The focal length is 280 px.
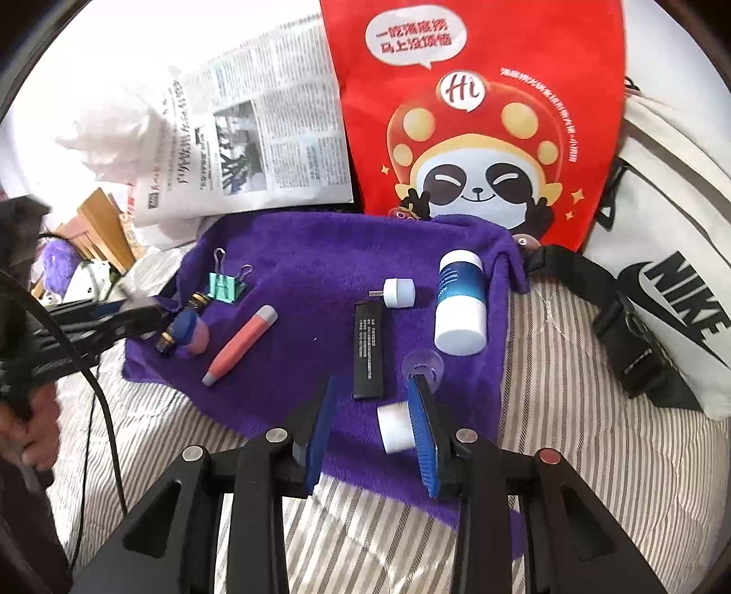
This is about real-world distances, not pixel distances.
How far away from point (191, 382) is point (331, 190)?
217mm

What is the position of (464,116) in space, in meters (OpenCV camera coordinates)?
(0.070, -0.144, 0.165)

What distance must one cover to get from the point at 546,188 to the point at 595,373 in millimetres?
154

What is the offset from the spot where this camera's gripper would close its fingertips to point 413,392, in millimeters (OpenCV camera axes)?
(16, -3, -19)

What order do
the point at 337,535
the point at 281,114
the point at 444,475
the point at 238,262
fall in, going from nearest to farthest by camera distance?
the point at 444,475
the point at 337,535
the point at 281,114
the point at 238,262

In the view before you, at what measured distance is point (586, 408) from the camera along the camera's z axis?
0.497ft

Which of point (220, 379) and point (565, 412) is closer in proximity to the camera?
point (565, 412)

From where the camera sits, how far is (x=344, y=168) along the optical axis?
237mm

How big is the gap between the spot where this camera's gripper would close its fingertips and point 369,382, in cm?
5.1

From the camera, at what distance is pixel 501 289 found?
186 millimetres

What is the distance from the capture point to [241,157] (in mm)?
247

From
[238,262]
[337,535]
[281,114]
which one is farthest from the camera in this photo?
[238,262]

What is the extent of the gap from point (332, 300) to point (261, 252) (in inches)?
4.79

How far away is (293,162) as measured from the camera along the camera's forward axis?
241 mm

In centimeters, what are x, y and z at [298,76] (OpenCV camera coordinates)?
(-6.4, -20.4, 17.6)

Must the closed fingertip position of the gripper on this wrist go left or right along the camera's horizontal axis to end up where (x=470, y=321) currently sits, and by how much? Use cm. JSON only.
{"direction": "right", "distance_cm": 6.1}

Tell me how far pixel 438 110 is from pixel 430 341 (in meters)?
0.177

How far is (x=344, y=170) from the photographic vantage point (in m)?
0.239

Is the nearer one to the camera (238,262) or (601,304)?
(601,304)

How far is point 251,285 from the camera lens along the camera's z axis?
0.270 meters

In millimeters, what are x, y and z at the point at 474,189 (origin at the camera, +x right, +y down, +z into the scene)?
(86, -100, 208)

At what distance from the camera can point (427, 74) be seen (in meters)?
0.150

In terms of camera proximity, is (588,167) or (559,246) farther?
(559,246)

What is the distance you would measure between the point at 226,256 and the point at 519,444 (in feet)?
1.141

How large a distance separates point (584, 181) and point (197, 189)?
385 mm

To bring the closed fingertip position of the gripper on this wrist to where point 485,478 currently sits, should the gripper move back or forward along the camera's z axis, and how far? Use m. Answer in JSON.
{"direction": "back", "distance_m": 0.070}

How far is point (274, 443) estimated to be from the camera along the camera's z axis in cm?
7.2
